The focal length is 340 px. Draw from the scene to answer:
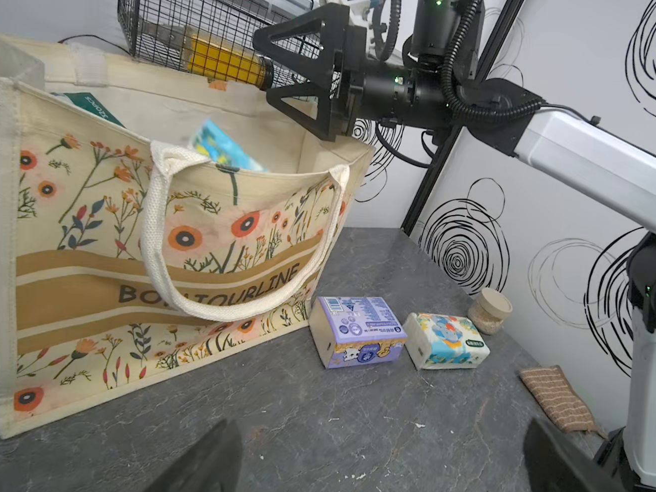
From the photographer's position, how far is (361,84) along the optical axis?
31.6cm

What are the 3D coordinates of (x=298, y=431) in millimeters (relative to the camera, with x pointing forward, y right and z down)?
(437, -33, 216)

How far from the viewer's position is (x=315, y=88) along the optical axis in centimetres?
39.1

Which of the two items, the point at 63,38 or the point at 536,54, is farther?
the point at 536,54

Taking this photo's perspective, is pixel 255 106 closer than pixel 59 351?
No

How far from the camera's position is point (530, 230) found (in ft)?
2.525

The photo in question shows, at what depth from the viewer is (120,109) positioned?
0.422 meters

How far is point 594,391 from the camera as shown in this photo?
0.658 metres

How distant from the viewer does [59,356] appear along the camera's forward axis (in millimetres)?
367

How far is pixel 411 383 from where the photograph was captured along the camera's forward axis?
0.550m

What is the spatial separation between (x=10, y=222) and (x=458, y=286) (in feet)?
2.750

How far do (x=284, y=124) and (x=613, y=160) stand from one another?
39.9 cm

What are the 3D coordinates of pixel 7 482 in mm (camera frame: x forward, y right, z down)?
(338, -265, 187)

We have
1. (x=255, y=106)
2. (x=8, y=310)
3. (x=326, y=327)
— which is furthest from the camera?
(x=326, y=327)

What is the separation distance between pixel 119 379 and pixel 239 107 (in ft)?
1.101

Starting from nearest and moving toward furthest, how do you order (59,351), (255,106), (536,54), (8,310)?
(8,310)
(59,351)
(255,106)
(536,54)

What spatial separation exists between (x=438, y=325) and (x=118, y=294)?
18.72 inches

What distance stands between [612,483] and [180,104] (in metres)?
0.498

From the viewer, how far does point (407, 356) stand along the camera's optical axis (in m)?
0.600

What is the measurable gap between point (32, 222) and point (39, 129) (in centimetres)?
7.0

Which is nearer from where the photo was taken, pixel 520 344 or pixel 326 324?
pixel 326 324

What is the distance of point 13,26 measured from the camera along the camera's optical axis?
510mm

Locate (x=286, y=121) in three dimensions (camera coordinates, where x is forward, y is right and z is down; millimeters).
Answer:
(487, -54, -164)
